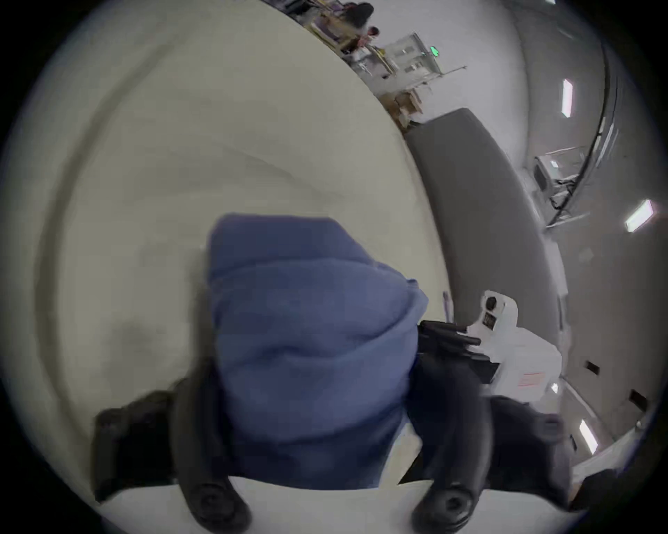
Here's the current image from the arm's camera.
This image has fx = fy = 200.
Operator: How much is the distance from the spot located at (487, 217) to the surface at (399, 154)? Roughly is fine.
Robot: 50 centimetres
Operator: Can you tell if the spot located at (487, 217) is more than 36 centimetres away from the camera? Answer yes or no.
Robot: Yes
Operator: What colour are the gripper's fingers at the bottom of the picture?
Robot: The gripper's fingers are black.
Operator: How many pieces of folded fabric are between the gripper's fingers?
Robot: There is one piece of folded fabric between the gripper's fingers.
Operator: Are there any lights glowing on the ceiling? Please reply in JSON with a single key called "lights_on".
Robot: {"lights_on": true}
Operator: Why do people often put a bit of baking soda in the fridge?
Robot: People put baking soda in the fridge because it helps absorb unpleasant smells.
